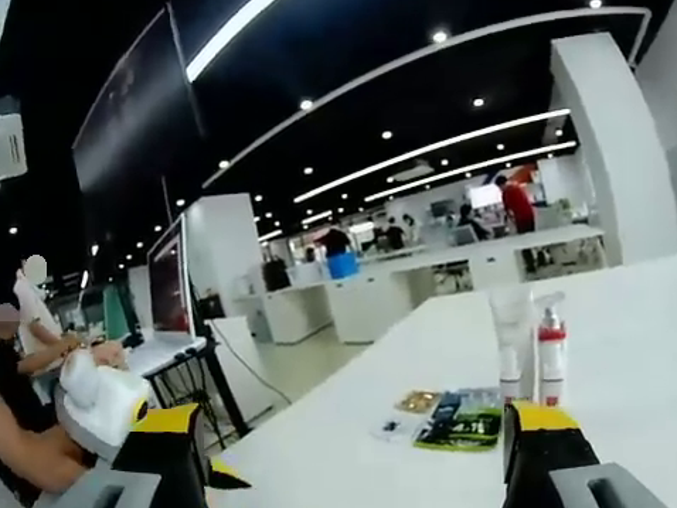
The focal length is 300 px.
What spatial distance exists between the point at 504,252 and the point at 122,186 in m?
4.63

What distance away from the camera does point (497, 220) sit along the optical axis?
444.0cm

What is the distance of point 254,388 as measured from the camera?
196.8 cm

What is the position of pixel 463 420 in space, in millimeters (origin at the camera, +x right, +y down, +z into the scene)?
(176, 234, 347)

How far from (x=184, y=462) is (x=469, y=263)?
243.1 cm

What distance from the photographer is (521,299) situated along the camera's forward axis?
30.5cm

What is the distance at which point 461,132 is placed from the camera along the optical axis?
4.44 metres

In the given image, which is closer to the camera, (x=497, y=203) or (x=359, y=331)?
(x=359, y=331)

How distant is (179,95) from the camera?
219.2 cm

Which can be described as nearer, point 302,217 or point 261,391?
point 261,391

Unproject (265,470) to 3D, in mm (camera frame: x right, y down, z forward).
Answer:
(-112, 313, 344)

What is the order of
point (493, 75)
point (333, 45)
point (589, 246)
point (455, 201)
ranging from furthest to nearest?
1. point (455, 201)
2. point (589, 246)
3. point (493, 75)
4. point (333, 45)

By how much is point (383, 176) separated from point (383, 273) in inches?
116.61

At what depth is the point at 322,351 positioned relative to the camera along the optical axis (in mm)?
3095

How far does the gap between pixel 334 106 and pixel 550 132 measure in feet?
13.60

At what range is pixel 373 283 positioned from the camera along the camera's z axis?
2.89 meters

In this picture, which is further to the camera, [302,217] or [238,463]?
[302,217]

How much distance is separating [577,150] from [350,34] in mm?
4922

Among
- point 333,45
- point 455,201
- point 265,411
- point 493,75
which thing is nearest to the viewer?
point 265,411

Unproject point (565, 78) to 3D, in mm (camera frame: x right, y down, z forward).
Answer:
(2016, -1679, 1777)

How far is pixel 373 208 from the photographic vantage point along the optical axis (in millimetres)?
5398

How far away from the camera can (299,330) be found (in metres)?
3.75

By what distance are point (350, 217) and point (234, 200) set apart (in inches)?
82.03
